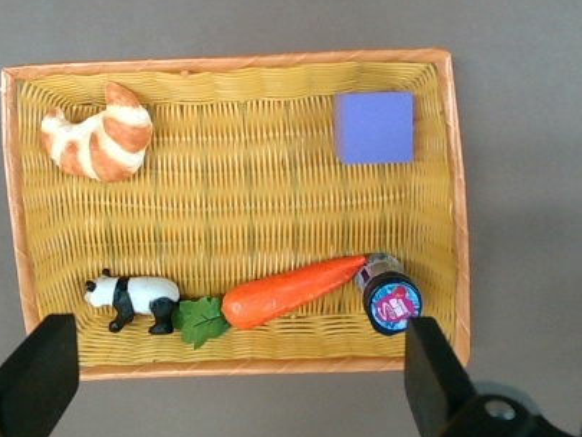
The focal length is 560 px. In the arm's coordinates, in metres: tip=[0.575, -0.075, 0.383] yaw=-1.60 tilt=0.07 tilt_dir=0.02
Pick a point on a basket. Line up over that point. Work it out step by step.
Basket: at (240, 196)
Where the gripper would land: (268, 194)
Error right in the picture ~ -0.026 m
Error up in the picture ~ -0.001 m
Picture right, in the arm's axes = (cos(yaw), sin(yaw)) = (cos(-1.60), sin(-1.60)) = (-0.029, -1.000)
Picture up, in the arm's axes = (-sin(yaw), cos(yaw)) = (1.000, -0.029)
Move = error right * picture right + error up * picture up = -0.026 * (-0.029, -1.000) + (-0.001) * (1.000, -0.029) = (0.000, 0.026) m
Target = tip + move = (0.575, -0.075) + (0.000, 0.026) = (0.575, -0.049) m
Length of the move = sqrt(0.000**2 + 0.026**2) = 0.026 m
Already lined up (within 0.02 m)? 0.026 >= 0.02, so no
